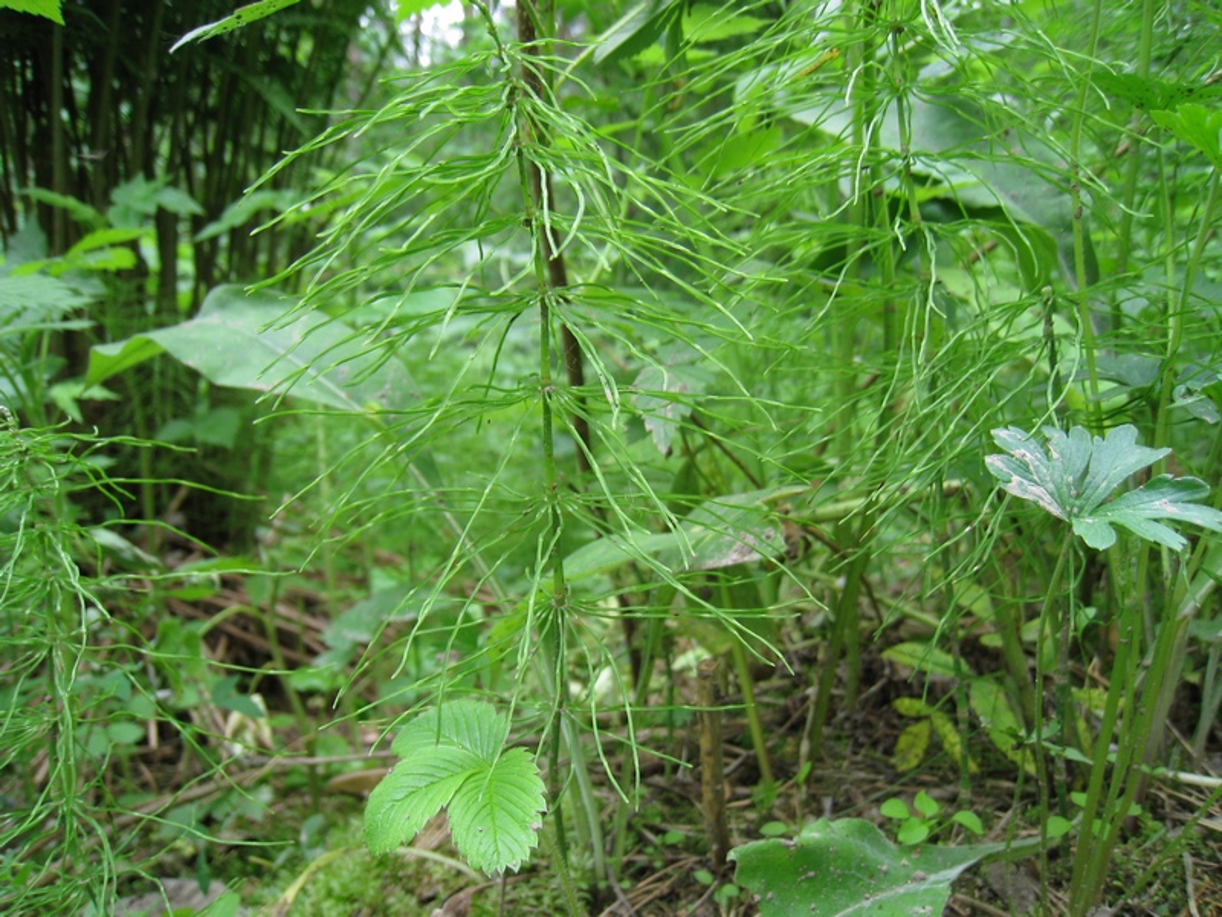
Measured across, the trifoliate strawberry leaf at (460, 786) comes to 60 millimeters.
Between the trifoliate strawberry leaf at (460, 786) and the dry stick at (712, 760), the one that lies farther from the camera is the dry stick.
For the dry stick at (712, 760) versus the serrated green leaf at (266, 353), the larger object is the serrated green leaf.
The direct distance between the serrated green leaf at (266, 353) and the trifoliate strawberry leaf at (460, 786) works out to 356 millimeters.
